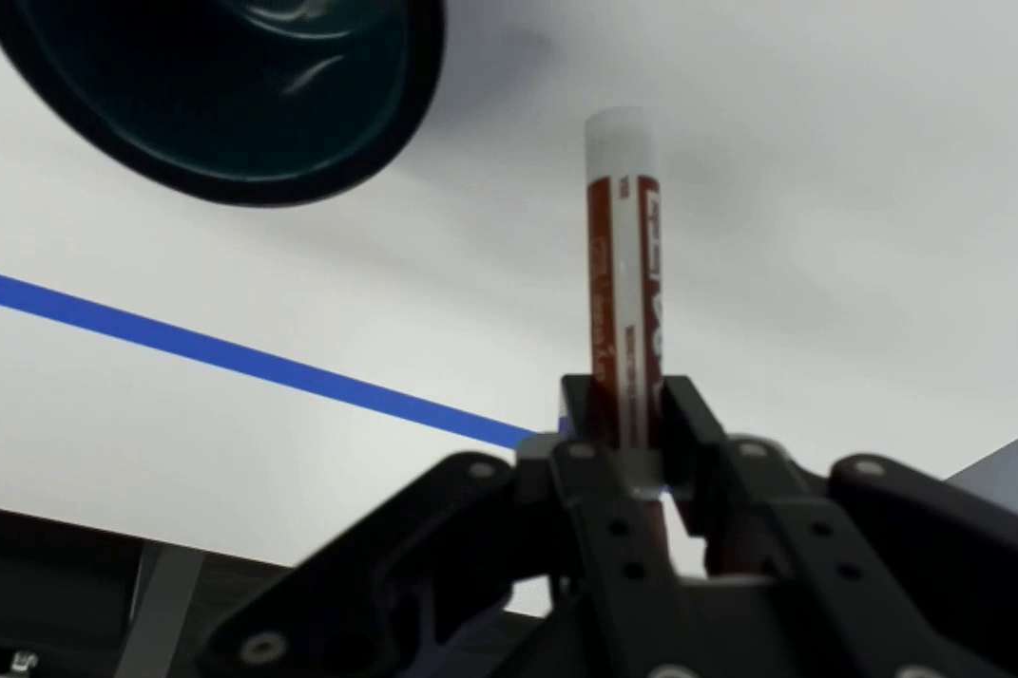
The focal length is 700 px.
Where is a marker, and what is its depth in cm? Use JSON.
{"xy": [624, 276], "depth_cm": 16.5}
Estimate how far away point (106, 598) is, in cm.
131.0
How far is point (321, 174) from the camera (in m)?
0.187
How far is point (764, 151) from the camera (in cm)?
27.9
